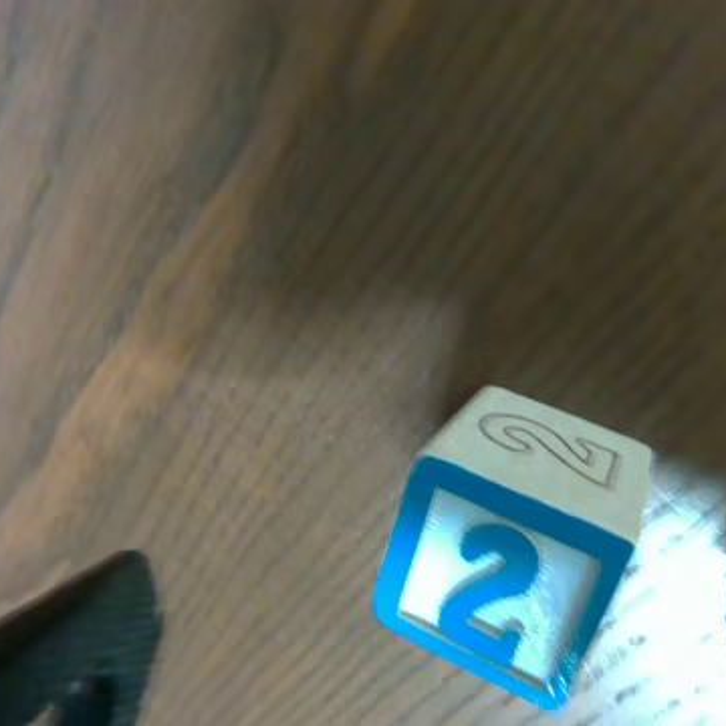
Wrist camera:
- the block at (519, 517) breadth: 2.8 cm
